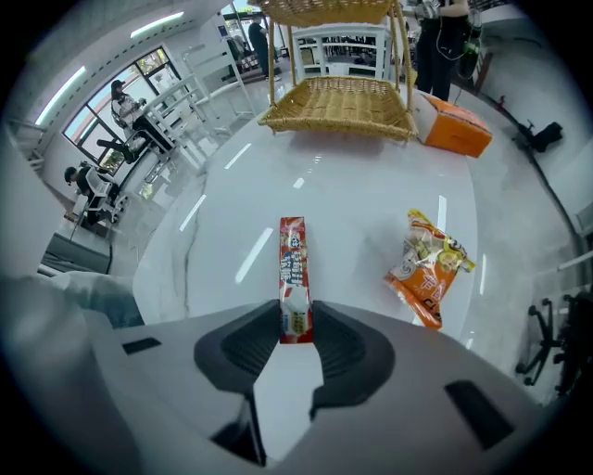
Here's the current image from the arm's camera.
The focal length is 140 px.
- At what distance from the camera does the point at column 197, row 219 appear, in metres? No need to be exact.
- Its depth is about 0.20 m.
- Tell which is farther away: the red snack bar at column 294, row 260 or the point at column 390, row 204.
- That's the point at column 390, row 204.
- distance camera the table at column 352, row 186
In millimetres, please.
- Roughly 167 mm.
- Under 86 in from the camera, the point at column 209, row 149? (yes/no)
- yes
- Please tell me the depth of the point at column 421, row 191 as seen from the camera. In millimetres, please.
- Looks like 144 mm.
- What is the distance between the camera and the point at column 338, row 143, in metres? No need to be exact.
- It's about 0.20 m away.
